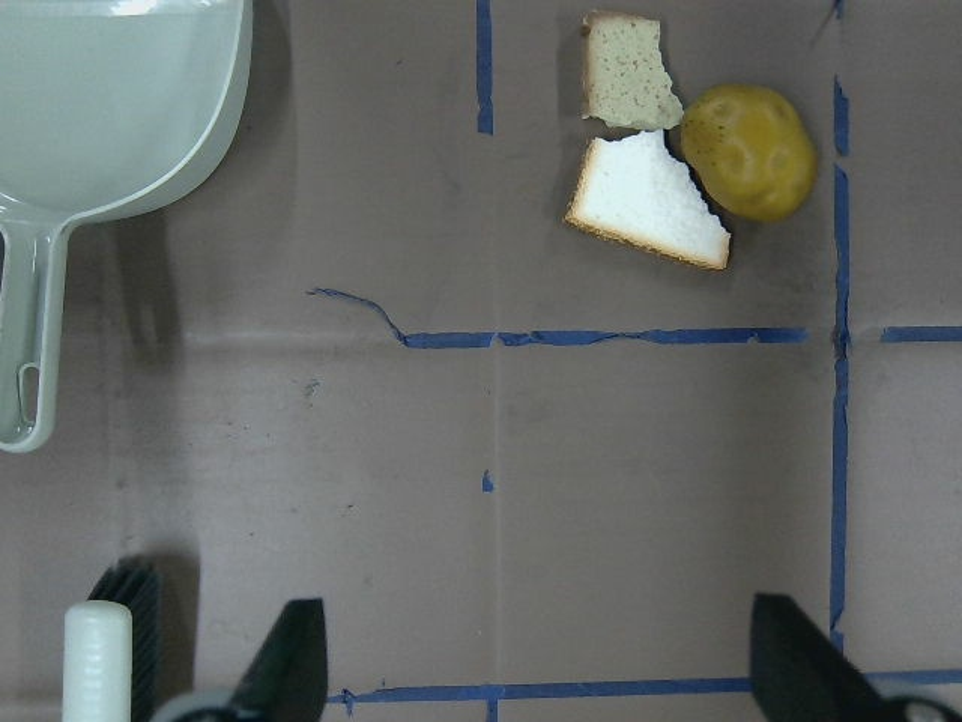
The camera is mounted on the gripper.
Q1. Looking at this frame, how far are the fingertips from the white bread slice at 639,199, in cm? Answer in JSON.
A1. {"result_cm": 34.0}

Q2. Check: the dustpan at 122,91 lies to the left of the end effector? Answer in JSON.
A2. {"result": true}

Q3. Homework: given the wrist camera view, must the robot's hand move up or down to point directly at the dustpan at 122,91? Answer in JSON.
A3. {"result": "up"}

